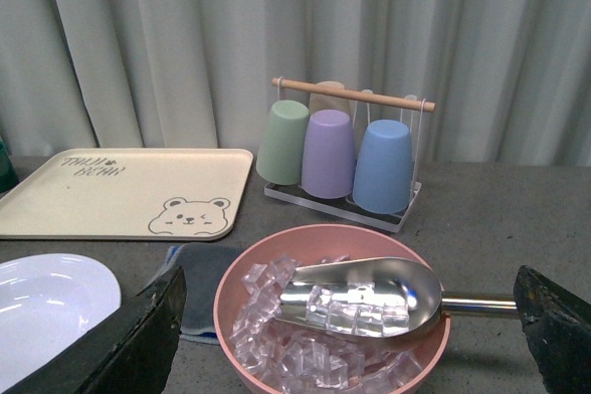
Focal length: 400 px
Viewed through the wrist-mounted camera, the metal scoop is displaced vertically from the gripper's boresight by 184 millimetres down.
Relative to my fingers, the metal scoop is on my right.
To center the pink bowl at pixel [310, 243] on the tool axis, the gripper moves 8 millimetres to the left and 200 millimetres down.
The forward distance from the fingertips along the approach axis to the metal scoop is 193 millimetres.
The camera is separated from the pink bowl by 431 millimetres.
